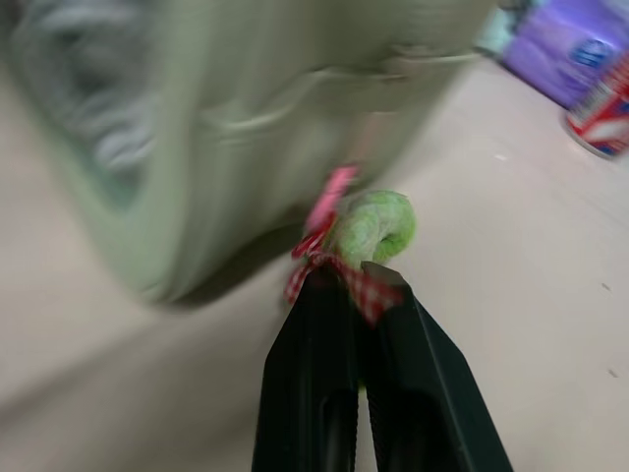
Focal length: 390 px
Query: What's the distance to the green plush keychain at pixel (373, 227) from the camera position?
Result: 10.2 cm
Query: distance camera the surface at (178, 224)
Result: 8.8 cm
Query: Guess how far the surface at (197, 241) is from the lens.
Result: 9.6 cm
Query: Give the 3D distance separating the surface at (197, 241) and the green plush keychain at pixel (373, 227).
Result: 4.5 cm
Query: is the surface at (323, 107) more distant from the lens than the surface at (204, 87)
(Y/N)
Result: Y
